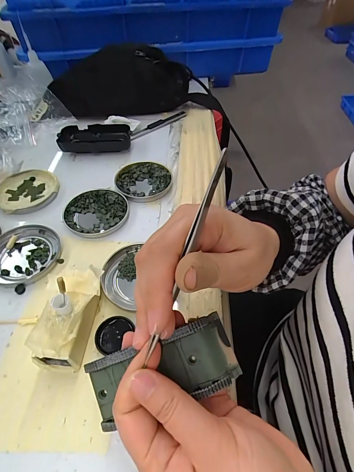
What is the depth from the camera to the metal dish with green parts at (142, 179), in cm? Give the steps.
Edges: (114, 182), (171, 182)
True size across the line of sight ≈ 8.1 cm
Size in the image = 171 − 114 = 57 px
Focal length ≈ 270 px
Distance from the camera = focal length × true size / size in the image = 270 × 8.1 / 57 = 38.4 cm
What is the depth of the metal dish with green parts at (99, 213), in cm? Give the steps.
Edges: (62, 214), (128, 214)
True size across the line of sight ≈ 8.4 cm
Size in the image = 128 − 62 = 66 px
Distance from the camera = focal length × true size / size in the image = 270 × 8.4 / 66 = 34.4 cm
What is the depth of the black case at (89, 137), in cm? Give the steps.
Edges: (56, 139), (130, 139)
True size across the line of sight ≈ 11.9 cm
Size in the image = 130 − 56 = 74 px
Distance from the camera = focal length × true size / size in the image = 270 × 11.9 / 74 = 43.4 cm
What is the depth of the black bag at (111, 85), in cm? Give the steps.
Edges: (49, 85), (191, 78)
True size across the line of sight ≈ 25.6 cm
Size in the image = √((191 − 49)² + (85 − 78)²) = 142 px
Distance from the camera = focal length × true size / size in the image = 270 × 25.6 / 142 = 48.7 cm
